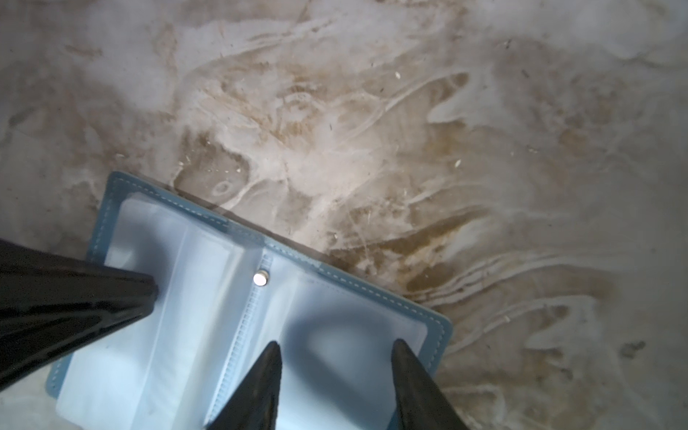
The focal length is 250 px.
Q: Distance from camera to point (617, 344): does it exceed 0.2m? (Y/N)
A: N.
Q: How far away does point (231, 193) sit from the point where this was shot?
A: Roughly 0.105m.
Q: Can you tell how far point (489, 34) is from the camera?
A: Roughly 0.094m.
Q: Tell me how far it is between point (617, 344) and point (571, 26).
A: Roughly 0.114m.
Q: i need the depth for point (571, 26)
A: Roughly 0.092m.
